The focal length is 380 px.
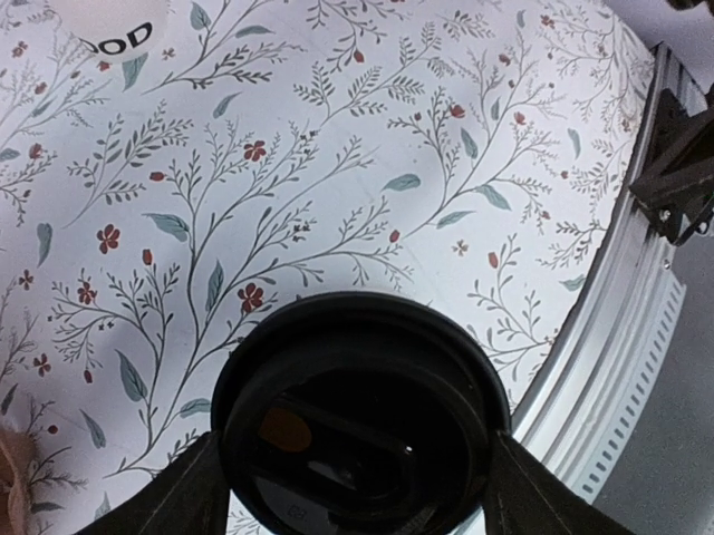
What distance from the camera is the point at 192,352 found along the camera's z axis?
0.651 ft

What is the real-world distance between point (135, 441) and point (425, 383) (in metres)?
0.20

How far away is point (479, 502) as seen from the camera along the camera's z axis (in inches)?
3.40

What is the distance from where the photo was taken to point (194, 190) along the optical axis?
210 mm

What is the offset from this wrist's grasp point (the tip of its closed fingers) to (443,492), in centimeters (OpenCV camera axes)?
(2.3, 0.9, -0.8)

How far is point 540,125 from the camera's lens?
0.27 metres

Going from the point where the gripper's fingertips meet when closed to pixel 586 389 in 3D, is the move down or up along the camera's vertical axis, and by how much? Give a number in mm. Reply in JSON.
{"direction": "down", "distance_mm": 47}

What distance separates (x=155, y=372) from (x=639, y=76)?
1.763 feet

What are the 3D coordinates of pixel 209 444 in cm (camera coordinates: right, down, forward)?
(-3.6, 4.6, 8.3)

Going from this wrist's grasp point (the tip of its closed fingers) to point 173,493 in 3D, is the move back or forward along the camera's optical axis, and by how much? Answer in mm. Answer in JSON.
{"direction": "back", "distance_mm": 32}

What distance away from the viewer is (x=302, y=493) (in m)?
0.09

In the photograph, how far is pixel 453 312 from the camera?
0.761 ft

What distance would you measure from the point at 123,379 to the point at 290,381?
16.6 cm

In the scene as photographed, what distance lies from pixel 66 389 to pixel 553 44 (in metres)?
0.48

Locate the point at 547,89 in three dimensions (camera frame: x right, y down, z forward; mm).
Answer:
(166, -148, 275)

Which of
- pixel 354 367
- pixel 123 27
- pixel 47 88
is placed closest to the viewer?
pixel 354 367

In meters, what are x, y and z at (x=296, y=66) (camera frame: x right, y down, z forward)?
(-0.039, -0.132, 0.232)

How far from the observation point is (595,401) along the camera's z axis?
247 millimetres

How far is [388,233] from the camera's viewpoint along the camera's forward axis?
0.754 ft

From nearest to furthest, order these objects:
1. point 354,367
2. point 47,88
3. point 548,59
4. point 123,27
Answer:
point 354,367
point 123,27
point 47,88
point 548,59

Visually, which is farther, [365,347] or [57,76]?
[57,76]

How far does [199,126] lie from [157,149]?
3.0cm

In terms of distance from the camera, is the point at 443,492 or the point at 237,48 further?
the point at 237,48

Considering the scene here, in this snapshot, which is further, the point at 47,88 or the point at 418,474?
the point at 47,88

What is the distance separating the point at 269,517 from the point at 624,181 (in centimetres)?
36.8

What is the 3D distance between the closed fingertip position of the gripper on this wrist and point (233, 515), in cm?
15.9

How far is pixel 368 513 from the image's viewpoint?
0.268 feet
